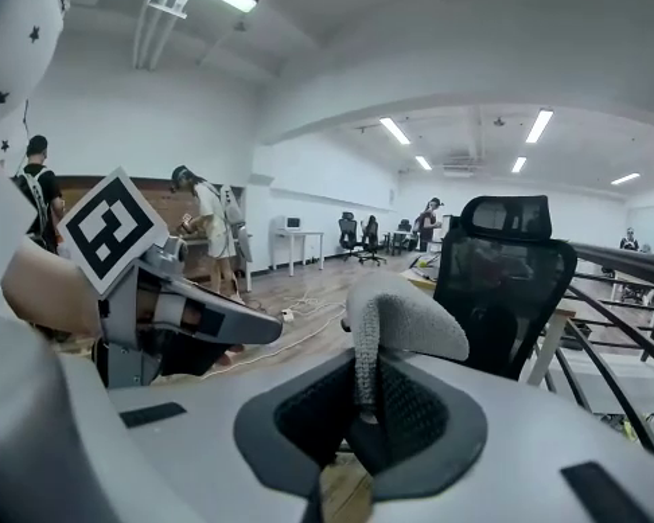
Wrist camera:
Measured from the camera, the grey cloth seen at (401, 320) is 4 in away.
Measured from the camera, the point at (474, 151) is 157 in away.
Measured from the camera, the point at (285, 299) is 100 in away.
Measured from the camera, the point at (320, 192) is 164 in away.
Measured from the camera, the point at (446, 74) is 43 in away.
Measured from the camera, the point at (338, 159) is 167 in away.
